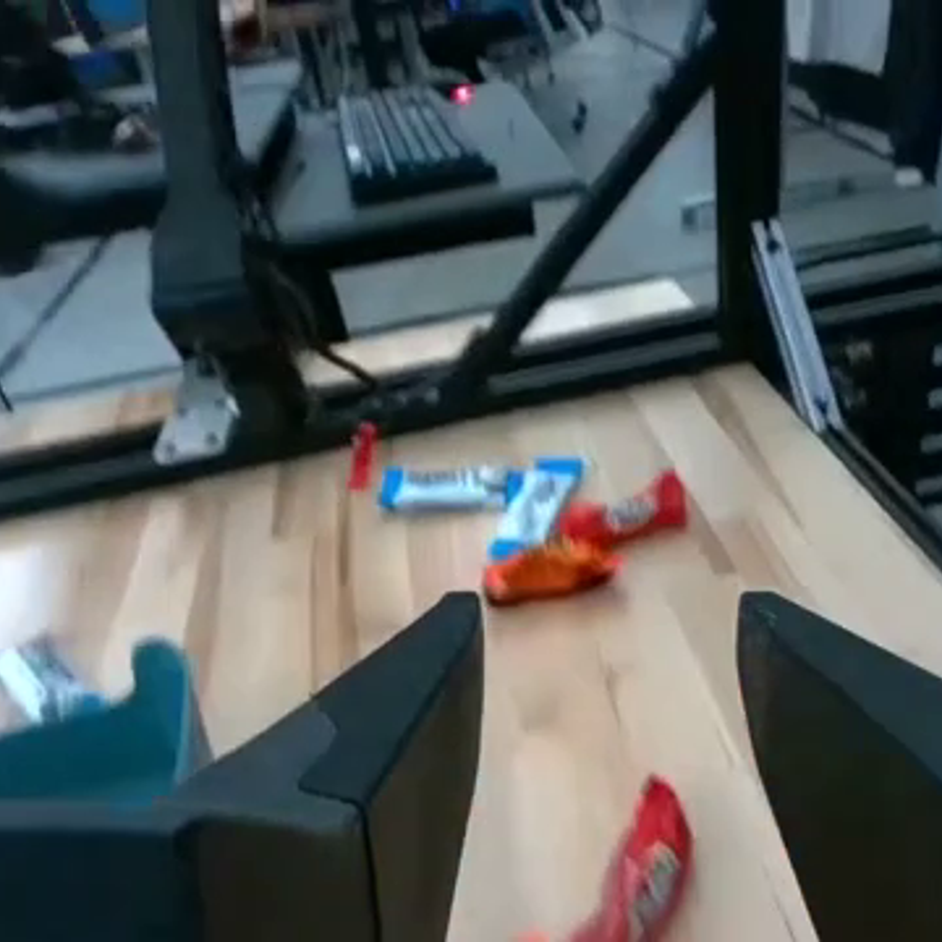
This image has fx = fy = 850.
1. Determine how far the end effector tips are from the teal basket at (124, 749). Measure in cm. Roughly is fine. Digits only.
34
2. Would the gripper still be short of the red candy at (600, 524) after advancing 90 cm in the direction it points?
no
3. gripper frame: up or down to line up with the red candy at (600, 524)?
down
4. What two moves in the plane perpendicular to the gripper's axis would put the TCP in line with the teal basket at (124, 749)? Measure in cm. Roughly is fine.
left 19; down 19
